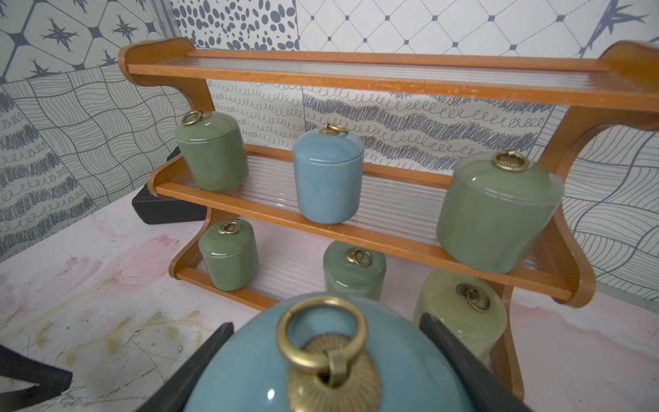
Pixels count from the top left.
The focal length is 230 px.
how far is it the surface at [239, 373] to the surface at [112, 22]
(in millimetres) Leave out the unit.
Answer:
750
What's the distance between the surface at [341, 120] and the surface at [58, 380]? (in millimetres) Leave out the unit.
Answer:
488
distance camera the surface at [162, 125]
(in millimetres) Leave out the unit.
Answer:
649
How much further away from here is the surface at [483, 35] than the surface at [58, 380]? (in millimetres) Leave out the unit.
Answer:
105
